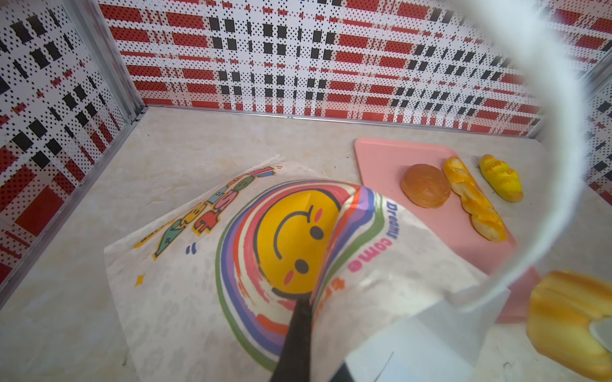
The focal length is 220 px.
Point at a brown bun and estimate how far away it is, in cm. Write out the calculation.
Pixel: (426, 186)
Edge pixels: (412, 201), (439, 170)
Size in pixels = sqrt((439 - 412)**2 + (201 - 170)**2) = 41 px
Physical size ~ 8.3 cm
Distance = focal length * physical size / size in pixels = 220 * 8.3 / 41 = 44.5 cm
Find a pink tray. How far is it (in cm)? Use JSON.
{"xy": [385, 158], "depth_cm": 50.8}
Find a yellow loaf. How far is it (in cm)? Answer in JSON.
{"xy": [487, 222], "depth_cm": 39.7}
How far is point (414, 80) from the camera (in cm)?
58.5
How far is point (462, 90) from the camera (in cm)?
61.8
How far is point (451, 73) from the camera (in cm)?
58.1
